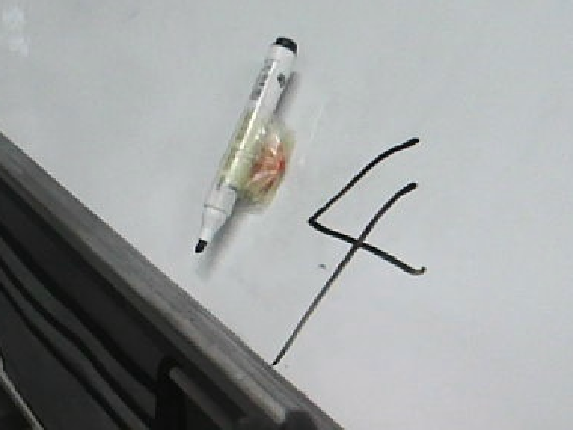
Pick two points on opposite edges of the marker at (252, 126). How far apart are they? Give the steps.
Real span ≈ 12.7 cm
Edge pixels: (199, 252), (289, 39)
Apparent span = √((289 - 199)² + (252 - 39)²) = 231 px
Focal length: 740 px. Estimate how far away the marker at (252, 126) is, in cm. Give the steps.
Depth = focal length · real span / apparent span = 740 · 12.7 / 231 = 40.7 cm
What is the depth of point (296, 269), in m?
0.37
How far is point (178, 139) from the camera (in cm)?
45.9
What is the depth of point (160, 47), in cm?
50.2
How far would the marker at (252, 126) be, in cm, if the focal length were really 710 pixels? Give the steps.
Depth = focal length · real span / apparent span = 710 · 12.7 / 231 = 39.0 cm
